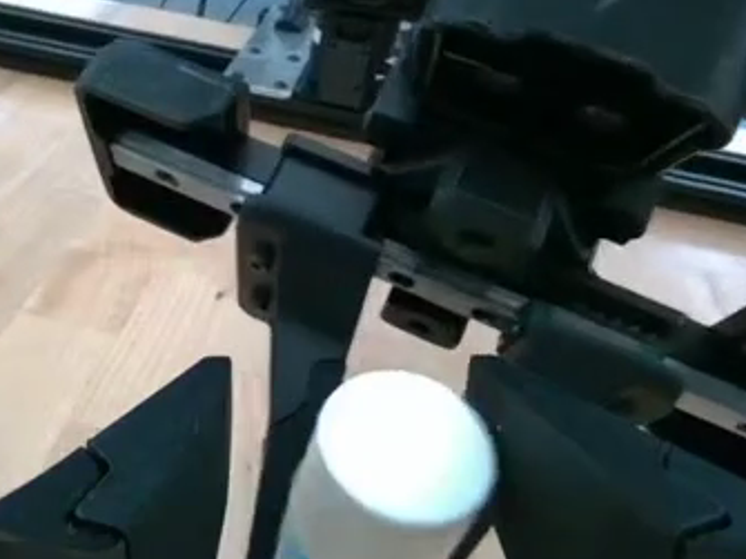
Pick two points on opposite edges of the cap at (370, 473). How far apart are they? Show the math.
Physical size ≈ 1.9 cm
Opposite edges: (313, 445), (468, 522)
Apparent size = √((468 − 313)² + (522 − 445)²) = 173 px
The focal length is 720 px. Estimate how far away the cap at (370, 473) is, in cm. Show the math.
Distance = focal length × physical size / apparent size = 720 × 1.9 / 173 = 7.9 cm
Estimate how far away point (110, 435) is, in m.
0.078
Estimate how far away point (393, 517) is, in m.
0.078
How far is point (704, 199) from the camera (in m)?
0.476
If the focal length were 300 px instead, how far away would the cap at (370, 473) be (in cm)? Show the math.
Distance = focal length × physical size / apparent size = 300 × 1.9 / 173 = 3.3 cm
